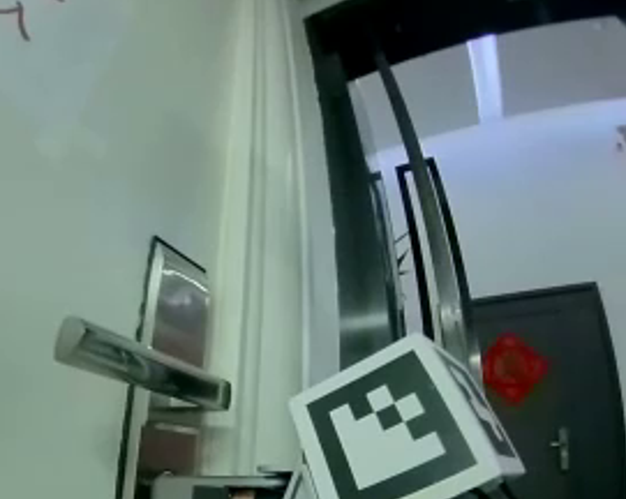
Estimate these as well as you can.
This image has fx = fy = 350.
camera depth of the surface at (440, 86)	464 cm.
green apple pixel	No green apple in this image.
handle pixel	(139, 363)
